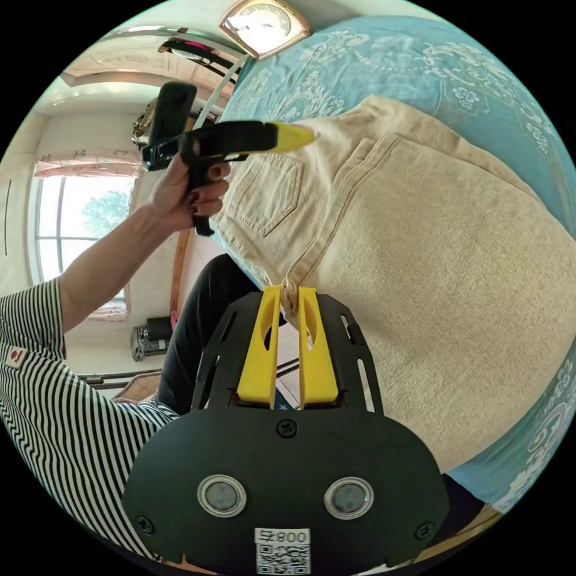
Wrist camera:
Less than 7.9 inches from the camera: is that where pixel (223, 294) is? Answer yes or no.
no
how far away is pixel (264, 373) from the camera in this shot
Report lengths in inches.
approx. 2.6 inches
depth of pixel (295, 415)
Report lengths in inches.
approx. 1.8 inches
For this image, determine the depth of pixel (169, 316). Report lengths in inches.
approx. 135.3 inches
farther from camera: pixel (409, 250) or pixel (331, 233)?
pixel (331, 233)
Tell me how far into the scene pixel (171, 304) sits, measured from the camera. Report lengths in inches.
approx. 132.5 inches
